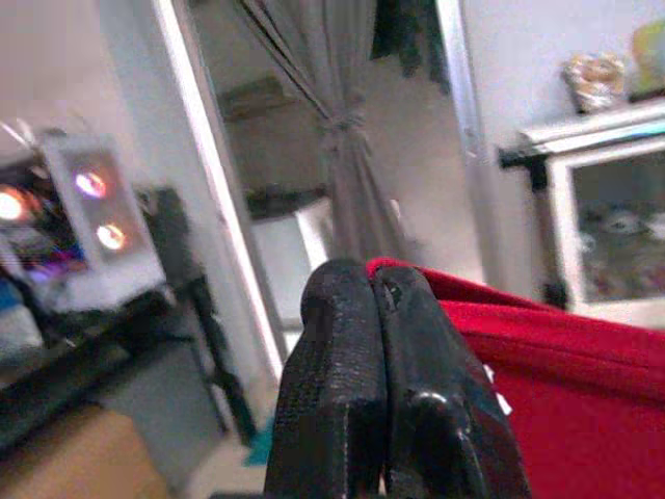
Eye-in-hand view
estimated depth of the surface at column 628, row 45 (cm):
101.1
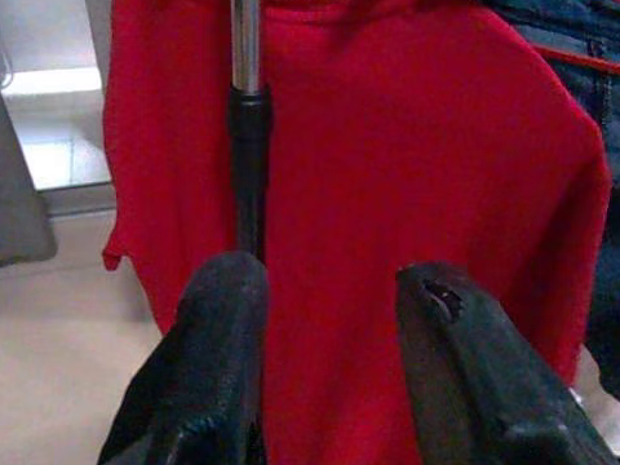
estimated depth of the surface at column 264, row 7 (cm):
30.8
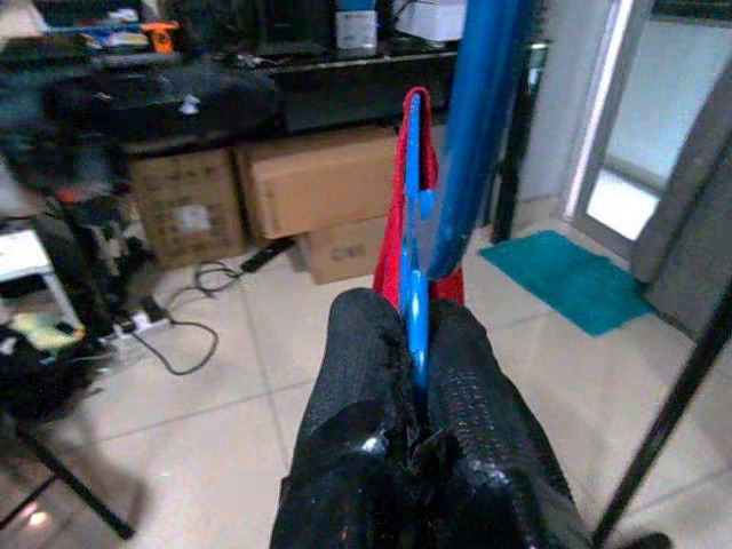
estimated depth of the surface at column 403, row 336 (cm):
7.9
